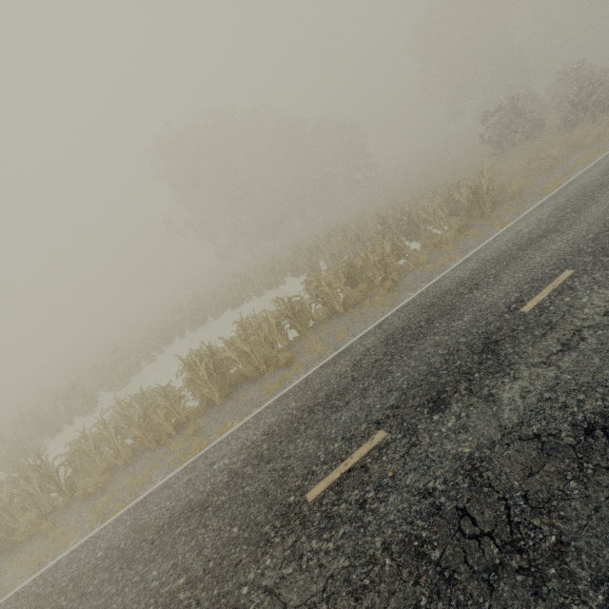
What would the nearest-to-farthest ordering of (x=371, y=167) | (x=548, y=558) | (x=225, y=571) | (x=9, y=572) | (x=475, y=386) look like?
(x=548, y=558), (x=225, y=571), (x=475, y=386), (x=9, y=572), (x=371, y=167)

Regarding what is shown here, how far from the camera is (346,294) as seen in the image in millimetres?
12445

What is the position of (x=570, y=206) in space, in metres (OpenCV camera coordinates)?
(8.71, -3.20, 9.98)

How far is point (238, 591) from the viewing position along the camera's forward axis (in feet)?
14.4

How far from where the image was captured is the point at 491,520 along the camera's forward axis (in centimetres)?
372

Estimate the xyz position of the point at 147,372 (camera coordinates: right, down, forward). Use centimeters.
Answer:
(-1069, 462, 2067)

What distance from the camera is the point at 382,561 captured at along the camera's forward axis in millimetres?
3865

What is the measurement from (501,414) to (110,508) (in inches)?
379

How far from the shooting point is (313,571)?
414cm

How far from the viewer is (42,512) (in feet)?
31.4

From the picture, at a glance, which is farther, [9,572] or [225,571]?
[9,572]

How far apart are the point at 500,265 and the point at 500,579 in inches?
309

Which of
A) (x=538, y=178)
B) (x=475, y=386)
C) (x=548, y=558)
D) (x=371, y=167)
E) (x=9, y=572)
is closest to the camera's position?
(x=548, y=558)

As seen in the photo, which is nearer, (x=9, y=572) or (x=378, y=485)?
(x=378, y=485)

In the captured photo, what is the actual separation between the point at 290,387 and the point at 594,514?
6456 millimetres

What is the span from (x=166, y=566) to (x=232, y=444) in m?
2.60

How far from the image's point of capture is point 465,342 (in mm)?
6660

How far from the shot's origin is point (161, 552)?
18.6ft

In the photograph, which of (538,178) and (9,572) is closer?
(9,572)

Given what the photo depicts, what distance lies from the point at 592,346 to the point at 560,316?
1.04 m

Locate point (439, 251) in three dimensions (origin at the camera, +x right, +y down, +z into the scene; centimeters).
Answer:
(563, -221, 1274)

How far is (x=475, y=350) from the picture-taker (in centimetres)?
629
